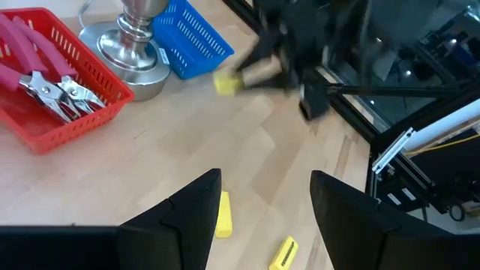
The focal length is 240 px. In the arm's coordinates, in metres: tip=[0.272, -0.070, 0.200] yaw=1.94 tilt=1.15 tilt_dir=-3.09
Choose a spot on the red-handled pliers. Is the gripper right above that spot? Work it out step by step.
Red-handled pliers: at (34, 71)
Going straight down, the gripper lands at: (133, 267)
Error right in the image ≈ -0.158 m
Error up in the image ≈ 0.155 m
Image right, in the arm's axes = (cos(yaw), sin(yaw)) = (cos(1.94), sin(1.94)) = (-0.361, 0.933)
Image up, in the arm's axes = (-sin(yaw), cos(yaw)) = (-0.933, -0.361)
Move = error right · image right + error up · image up = -0.158 · (-0.361, 0.933) + 0.155 · (-0.933, -0.361) = (-0.088, -0.203) m
New position = tip + move = (0.272, -0.070) + (-0.088, -0.203) = (0.184, -0.273) m
Distance to move = √((-0.088)² + (-0.203)²) = 0.221 m
Lined up (within 0.02 m)? 0.221 ≥ 0.02, so no
